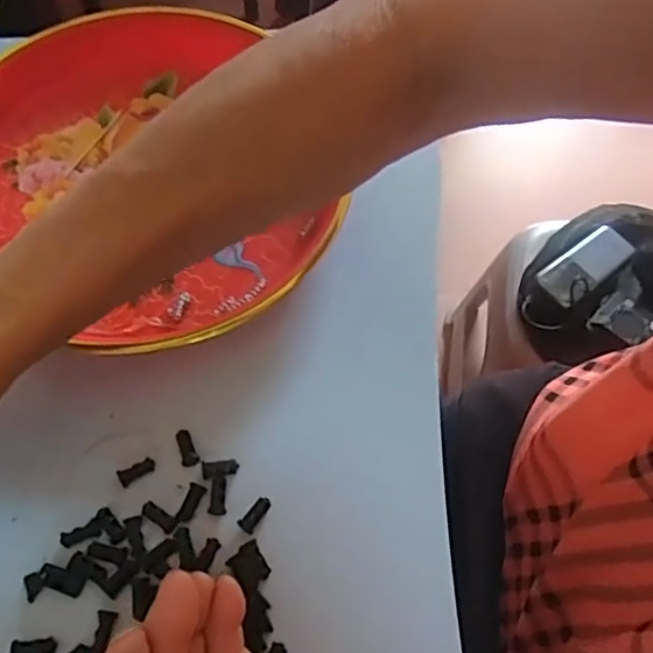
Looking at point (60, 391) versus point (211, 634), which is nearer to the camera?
point (211, 634)

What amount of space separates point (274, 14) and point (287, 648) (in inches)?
57.55

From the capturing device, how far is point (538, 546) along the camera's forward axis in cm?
39.4

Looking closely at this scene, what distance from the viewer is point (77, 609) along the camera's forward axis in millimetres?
265

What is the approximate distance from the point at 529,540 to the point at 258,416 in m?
0.200

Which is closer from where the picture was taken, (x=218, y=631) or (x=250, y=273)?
(x=218, y=631)

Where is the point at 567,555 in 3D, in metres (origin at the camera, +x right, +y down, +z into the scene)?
(0.124, 0.118, 0.342)

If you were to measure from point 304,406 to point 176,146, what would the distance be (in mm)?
136

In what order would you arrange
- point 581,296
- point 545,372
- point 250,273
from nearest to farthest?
1. point 250,273
2. point 545,372
3. point 581,296

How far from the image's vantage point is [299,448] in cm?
30.4

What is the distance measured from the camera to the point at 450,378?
109.9 centimetres

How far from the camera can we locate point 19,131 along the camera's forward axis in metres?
0.376

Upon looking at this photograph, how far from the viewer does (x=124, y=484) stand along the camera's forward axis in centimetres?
28.9

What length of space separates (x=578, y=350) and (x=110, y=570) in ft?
1.990

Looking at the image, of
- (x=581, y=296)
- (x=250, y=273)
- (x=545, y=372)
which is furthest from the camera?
(x=581, y=296)

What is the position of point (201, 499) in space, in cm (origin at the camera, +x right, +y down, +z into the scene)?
(-5.5, 7.6, 28.8)

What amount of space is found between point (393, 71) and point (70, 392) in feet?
0.666

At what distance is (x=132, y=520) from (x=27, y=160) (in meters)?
0.217

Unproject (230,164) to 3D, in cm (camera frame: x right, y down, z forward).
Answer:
(-3.5, -5.8, 23.7)

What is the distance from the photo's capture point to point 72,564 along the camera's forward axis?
0.892 ft

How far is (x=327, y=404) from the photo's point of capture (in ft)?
1.026

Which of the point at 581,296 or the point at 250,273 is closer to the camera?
the point at 250,273

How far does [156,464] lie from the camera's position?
0.969ft
